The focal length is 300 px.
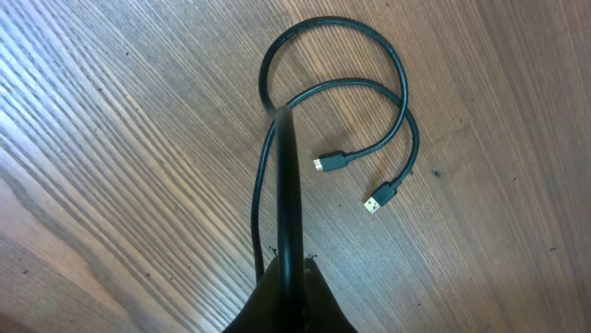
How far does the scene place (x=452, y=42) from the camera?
0.246 metres

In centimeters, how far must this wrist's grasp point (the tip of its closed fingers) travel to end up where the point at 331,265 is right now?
21.9

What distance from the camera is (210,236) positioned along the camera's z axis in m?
0.266

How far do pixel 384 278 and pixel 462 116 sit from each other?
0.598 feet

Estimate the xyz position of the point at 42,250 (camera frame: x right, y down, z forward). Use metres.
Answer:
(-0.208, 0.068, 0.243)

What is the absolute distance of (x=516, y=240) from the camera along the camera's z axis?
13.29 inches

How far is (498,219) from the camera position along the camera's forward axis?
32.2 cm

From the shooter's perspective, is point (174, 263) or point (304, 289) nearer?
point (304, 289)

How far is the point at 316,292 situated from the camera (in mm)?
69

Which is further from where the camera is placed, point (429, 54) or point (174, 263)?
point (174, 263)

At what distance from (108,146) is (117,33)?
0.081 meters

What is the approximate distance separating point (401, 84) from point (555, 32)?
14.9cm

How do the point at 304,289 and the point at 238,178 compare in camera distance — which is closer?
the point at 304,289

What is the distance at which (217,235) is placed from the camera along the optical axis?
26.7 centimetres

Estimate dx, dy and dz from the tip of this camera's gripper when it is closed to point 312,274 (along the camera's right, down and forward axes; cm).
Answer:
(0.5, -0.5, -1.5)

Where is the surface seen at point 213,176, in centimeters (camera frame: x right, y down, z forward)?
(-6.8, 0.7, 24.8)

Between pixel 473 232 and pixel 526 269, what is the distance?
0.108 meters

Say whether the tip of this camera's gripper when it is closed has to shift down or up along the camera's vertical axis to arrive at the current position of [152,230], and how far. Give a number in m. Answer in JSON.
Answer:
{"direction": "down", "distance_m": 0.020}

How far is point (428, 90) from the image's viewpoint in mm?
256

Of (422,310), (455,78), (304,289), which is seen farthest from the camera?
(422,310)

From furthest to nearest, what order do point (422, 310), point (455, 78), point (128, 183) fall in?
point (422, 310) > point (455, 78) > point (128, 183)

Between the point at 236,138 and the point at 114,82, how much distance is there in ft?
0.308

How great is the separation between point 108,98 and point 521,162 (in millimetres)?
377

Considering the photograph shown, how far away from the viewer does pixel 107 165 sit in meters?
0.229

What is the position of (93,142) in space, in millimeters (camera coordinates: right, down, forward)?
(-151, -18, 222)

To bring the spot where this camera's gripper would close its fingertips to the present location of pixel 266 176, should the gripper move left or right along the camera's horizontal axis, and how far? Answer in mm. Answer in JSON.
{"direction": "left", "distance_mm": 24}

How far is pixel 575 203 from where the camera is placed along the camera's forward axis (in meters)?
0.334
